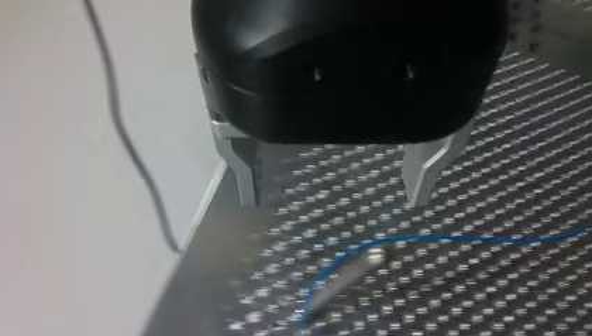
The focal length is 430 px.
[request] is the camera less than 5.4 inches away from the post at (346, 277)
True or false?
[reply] false
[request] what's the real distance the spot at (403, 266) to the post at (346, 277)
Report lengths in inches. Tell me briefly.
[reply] They're about 4.7 inches apart.
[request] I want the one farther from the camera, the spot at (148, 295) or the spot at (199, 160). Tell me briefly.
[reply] The farther one is the spot at (199, 160).
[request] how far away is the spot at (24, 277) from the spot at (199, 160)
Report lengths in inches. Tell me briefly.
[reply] That's roughly 6.2 inches.
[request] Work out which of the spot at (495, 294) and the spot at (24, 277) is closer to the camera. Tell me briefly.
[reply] The spot at (24, 277), by the look of it.
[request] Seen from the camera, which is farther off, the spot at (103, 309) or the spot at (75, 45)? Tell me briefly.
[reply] The spot at (75, 45) is more distant.
